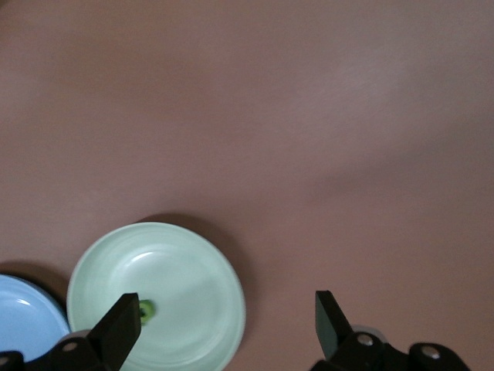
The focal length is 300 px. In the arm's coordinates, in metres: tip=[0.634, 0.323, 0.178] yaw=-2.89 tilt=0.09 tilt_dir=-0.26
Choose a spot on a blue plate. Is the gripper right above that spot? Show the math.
Blue plate: pixel (33, 321)
Going straight down, the gripper lands at: (250, 227)
Error right in the picture ≈ -0.263 m
Error up in the picture ≈ -0.112 m
Picture right, in the arm's axes = (cos(yaw), sin(yaw)) = (cos(-2.89), sin(-2.89)) = (-0.969, -0.249)
Picture up, in the arm's axes = (-sin(yaw), cos(yaw)) = (0.249, -0.969)
Move = error right * picture right + error up * picture up = -0.263 * (-0.969, -0.249) + (-0.112) * (0.249, -0.969) = (0.227, 0.174) m
New position = tip + move = (0.634, 0.323) + (0.227, 0.174) = (0.861, 0.497) m
Distance to move = sqrt(0.227^2 + 0.174^2) = 0.286 m
Lined up (within 0.02 m)? 0.286 >= 0.02, so no
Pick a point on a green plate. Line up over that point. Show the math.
Green plate: pixel (186, 284)
Going straight down, the gripper lands at: (250, 227)
Error right in the picture ≈ -0.074 m
Error up in the picture ≈ -0.065 m
Picture right, in the arm's axes = (cos(yaw), sin(yaw)) = (cos(-2.89), sin(-2.89)) = (-0.969, -0.249)
Picture up, in the arm's axes = (-sin(yaw), cos(yaw)) = (0.249, -0.969)
Move = error right * picture right + error up * picture up = -0.074 * (-0.969, -0.249) + (-0.065) * (0.249, -0.969) = (0.056, 0.081) m
New position = tip + move = (0.634, 0.323) + (0.056, 0.081) = (0.690, 0.404) m
Distance to move = sqrt(0.056^2 + 0.081^2) = 0.098 m
Lined up already (within 0.02 m)? 0.098 >= 0.02, so no
